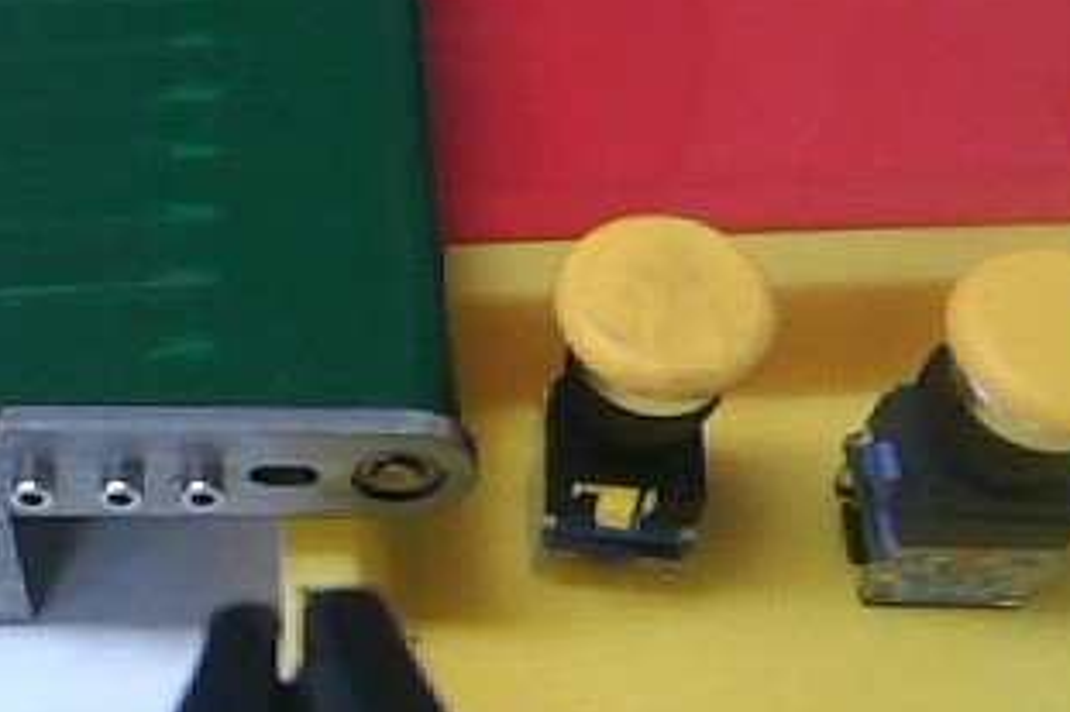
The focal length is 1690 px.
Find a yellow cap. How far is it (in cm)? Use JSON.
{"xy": [665, 311], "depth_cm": 28.6}
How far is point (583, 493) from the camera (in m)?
0.312
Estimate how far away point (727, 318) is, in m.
0.286
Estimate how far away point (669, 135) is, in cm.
41.4
